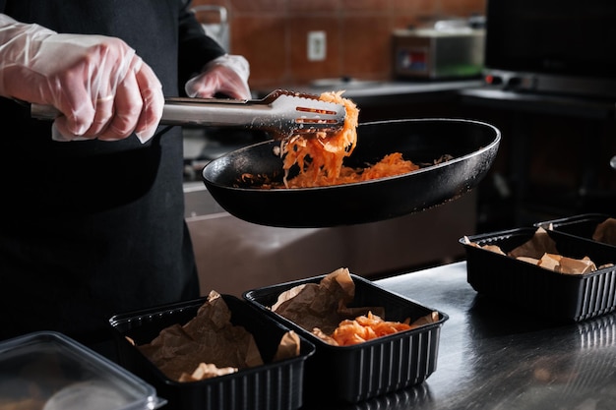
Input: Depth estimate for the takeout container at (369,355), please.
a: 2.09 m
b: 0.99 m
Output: b
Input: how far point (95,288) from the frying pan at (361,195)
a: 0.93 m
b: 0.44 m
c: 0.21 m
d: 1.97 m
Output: b
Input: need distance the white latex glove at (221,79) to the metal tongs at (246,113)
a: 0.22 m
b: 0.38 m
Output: b
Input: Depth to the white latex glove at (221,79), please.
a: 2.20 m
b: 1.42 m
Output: b
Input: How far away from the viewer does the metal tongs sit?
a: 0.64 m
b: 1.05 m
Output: b
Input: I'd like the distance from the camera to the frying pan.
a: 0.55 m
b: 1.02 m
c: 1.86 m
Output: b
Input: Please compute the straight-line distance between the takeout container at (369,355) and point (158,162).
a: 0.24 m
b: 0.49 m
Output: b
